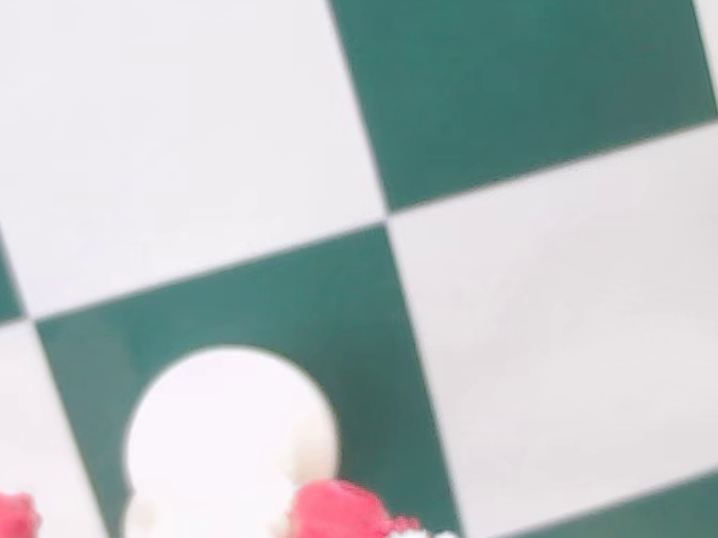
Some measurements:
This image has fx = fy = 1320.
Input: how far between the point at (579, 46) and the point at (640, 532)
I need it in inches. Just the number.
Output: 2.1
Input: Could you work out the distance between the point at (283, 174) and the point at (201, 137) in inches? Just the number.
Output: 0.3
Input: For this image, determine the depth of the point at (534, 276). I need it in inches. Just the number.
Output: 5.2
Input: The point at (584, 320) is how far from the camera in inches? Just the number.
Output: 5.3
